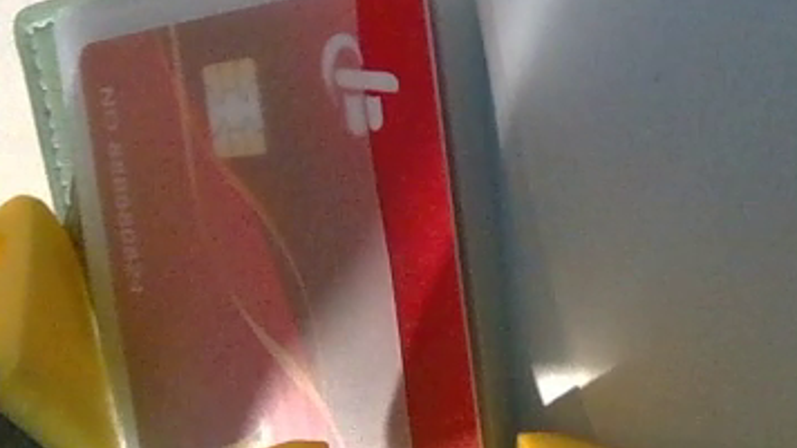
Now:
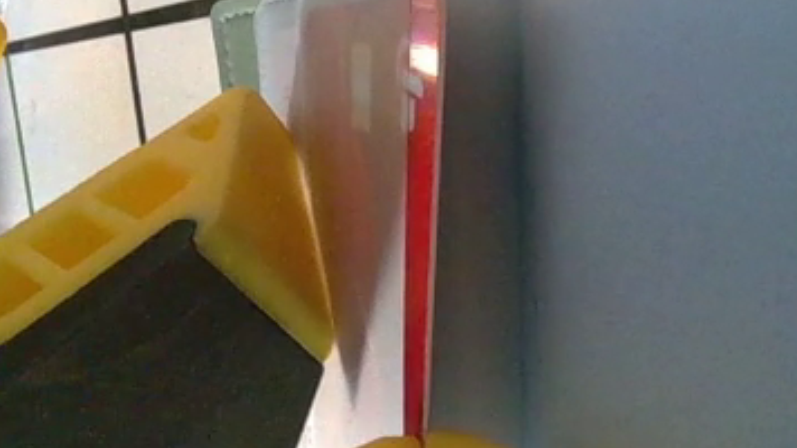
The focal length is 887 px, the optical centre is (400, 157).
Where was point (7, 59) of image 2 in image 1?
out of view
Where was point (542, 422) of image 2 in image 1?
out of view
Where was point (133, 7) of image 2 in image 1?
out of view
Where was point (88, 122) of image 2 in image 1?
out of view
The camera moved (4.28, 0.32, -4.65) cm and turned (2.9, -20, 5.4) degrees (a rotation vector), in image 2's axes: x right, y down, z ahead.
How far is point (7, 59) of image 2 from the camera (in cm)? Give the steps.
Match in image 1: out of view, so can't triangulate
Depth by eye ≈ 28.3 cm
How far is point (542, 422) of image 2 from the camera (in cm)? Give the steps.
Match in image 1: out of view, so can't triangulate
Depth by eye ≈ 11.6 cm
